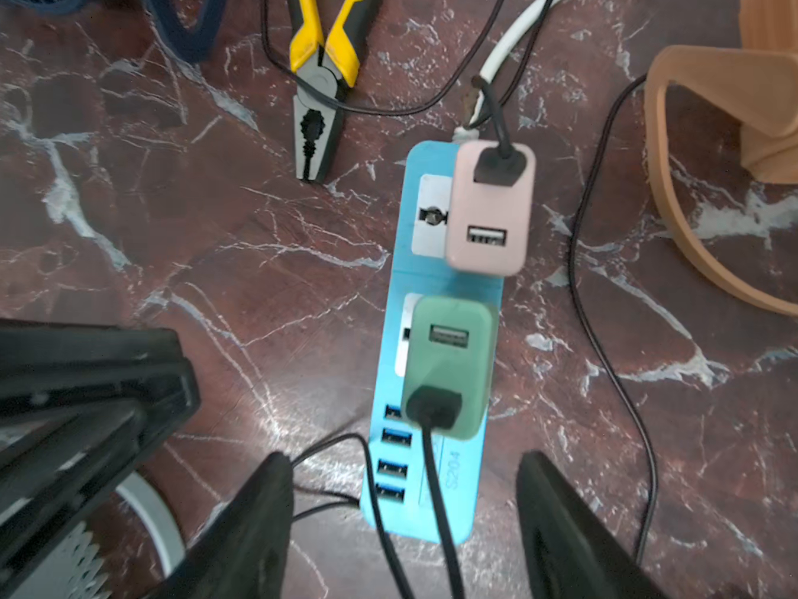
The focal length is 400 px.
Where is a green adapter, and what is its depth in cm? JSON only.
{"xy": [454, 328], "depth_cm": 12.6}
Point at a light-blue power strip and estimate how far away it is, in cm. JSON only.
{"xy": [422, 276], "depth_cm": 17.4}
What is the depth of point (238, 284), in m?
0.216
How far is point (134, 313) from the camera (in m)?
0.222
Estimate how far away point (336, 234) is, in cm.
21.1
